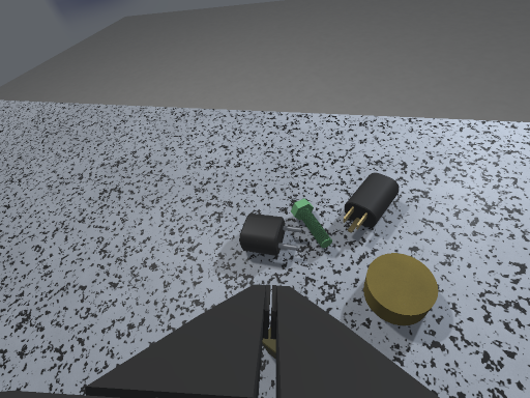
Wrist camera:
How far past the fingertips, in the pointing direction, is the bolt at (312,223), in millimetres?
About 133 millimeters.
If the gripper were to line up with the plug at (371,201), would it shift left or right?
Should be right.
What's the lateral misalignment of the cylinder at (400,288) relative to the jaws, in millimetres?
Roughly 89 millimeters right for the cylinder at (400,288).
